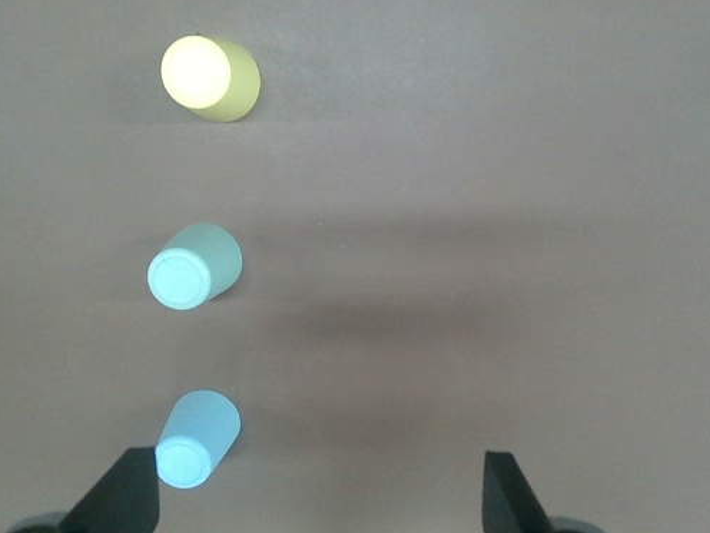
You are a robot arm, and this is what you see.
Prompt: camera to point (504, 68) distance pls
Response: approx. 51.9 cm

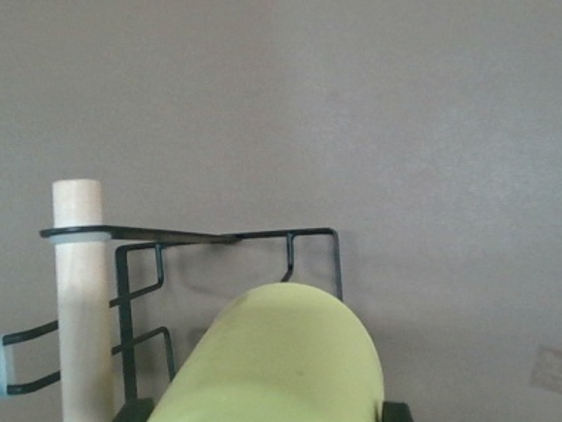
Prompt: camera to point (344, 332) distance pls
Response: approx. 16.9 cm

